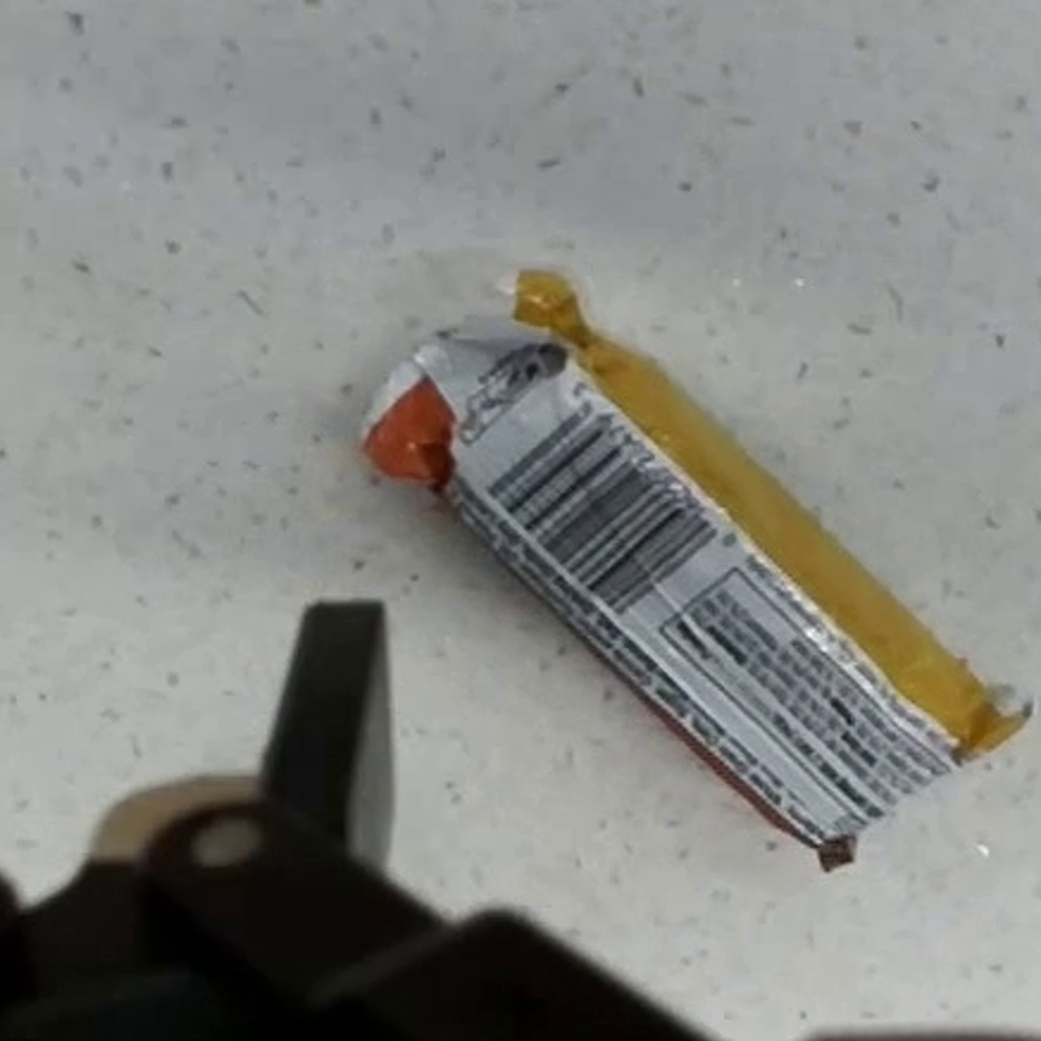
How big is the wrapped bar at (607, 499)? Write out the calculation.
True size ≈ 11.5 cm
Opposite edges: (429, 339), (925, 785)
Size in the image = sqrt((925 - 429)^2 + (785 - 339)^2) = 667 px
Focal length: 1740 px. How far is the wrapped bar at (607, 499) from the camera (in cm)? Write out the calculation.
Depth = focal length * true size / size in the image = 1740 * 11.5 / 667 = 30.0 cm
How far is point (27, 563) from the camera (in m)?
0.334
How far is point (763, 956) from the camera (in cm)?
35.3
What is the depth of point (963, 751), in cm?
30.4
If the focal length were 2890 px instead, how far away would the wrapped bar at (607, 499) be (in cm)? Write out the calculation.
Depth = focal length * true size / size in the image = 2890 * 11.5 / 667 = 49.8 cm
